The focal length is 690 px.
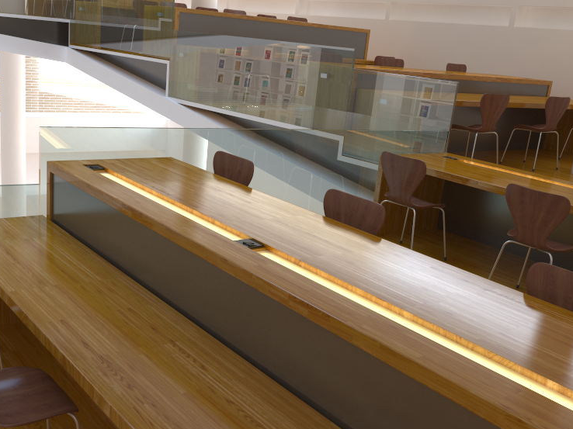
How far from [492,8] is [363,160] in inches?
219

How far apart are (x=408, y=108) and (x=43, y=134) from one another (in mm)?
3108

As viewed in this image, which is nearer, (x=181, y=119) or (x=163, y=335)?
(x=163, y=335)

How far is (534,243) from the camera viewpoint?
3.84 metres

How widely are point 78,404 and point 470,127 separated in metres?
4.37

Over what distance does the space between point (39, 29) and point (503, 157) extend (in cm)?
666

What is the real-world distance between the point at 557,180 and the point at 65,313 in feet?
11.4

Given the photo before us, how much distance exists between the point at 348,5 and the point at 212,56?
191 inches

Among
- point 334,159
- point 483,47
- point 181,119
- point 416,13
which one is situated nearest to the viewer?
point 334,159

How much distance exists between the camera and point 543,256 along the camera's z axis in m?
4.88

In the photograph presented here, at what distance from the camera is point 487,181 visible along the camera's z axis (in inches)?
174

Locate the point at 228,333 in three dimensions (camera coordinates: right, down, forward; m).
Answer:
(-0.21, 0.42, 2.42)

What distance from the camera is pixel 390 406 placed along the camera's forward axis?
1.83 m

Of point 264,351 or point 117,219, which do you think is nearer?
point 264,351

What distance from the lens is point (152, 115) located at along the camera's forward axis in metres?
16.2

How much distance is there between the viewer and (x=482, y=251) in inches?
199

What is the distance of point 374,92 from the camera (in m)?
5.98

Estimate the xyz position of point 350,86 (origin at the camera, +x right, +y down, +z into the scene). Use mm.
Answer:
(565, -1132, 6169)

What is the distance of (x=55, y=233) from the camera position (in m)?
3.46

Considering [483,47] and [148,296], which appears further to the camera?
[483,47]

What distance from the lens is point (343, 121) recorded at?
6.27 m

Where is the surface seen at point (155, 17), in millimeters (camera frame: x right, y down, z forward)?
(-1561, -2347, 8259)

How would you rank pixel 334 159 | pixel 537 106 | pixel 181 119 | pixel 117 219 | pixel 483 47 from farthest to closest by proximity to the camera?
pixel 483 47
pixel 181 119
pixel 537 106
pixel 334 159
pixel 117 219
